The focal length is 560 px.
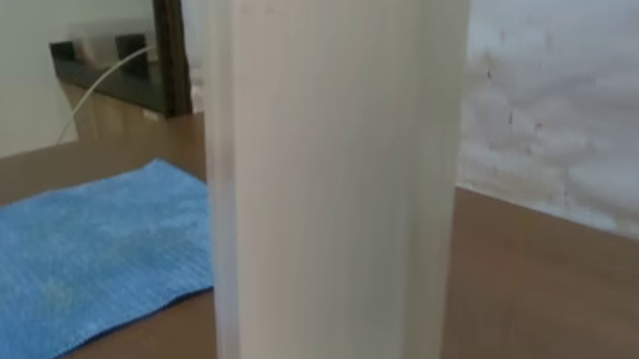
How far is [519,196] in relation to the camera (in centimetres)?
54.1

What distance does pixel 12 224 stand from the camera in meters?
0.547

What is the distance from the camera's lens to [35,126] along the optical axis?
4.816ft

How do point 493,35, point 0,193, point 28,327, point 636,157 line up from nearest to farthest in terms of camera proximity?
point 28,327 → point 636,157 → point 493,35 → point 0,193

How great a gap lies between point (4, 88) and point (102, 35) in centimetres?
29.6

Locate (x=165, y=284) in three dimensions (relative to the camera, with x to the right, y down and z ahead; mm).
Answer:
(-118, 81, 427)

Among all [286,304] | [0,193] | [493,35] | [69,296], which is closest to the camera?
[286,304]

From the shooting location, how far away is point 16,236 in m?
0.522

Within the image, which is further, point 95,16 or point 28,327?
point 95,16

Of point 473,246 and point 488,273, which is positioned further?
point 473,246

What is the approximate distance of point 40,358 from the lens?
13.81 inches

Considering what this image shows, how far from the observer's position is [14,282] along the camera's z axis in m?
0.443

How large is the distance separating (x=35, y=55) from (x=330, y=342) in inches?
62.44

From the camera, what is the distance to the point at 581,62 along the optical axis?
0.473 m

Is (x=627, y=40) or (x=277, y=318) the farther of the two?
(x=627, y=40)

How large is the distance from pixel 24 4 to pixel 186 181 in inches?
41.01

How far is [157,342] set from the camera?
1.199 feet

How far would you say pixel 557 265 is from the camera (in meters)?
0.432

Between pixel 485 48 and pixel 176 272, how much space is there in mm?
346

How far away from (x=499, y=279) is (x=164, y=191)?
14.26 inches

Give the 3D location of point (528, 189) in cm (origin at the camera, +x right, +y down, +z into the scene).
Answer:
(19.8, 1.0, 53.3)

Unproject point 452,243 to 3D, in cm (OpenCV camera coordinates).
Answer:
(11.3, 5.4, 47.4)

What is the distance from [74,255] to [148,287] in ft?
0.336
